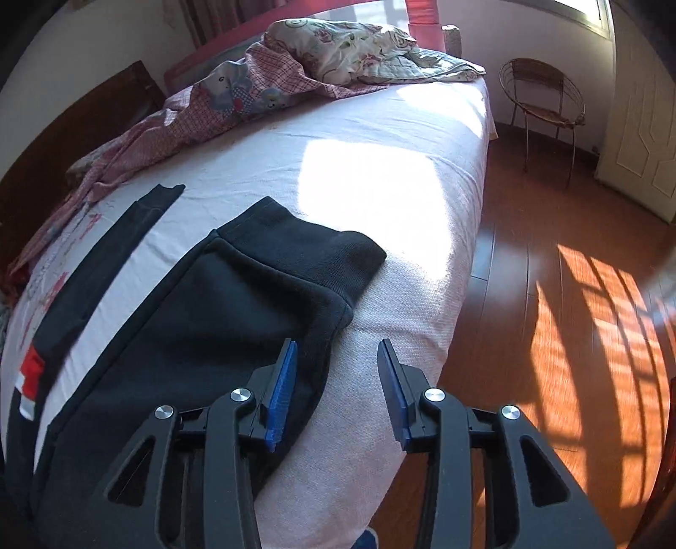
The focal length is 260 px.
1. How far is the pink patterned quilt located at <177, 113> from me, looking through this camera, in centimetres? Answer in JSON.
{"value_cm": 41.9}
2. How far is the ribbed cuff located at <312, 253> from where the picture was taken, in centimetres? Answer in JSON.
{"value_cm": 16.5}
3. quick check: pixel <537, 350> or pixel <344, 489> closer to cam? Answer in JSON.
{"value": "pixel <344, 489>"}
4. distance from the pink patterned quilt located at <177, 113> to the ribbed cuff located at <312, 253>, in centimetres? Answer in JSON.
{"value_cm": 57.3}
